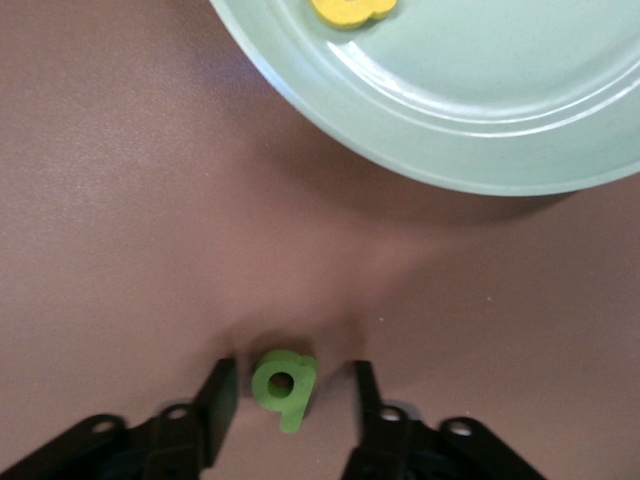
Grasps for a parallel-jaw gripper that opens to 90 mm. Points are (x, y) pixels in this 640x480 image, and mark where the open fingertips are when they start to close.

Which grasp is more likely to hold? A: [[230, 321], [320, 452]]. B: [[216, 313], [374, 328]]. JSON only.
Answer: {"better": "A", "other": "misses"}

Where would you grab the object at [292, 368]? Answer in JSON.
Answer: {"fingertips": [[224, 373], [333, 399]]}

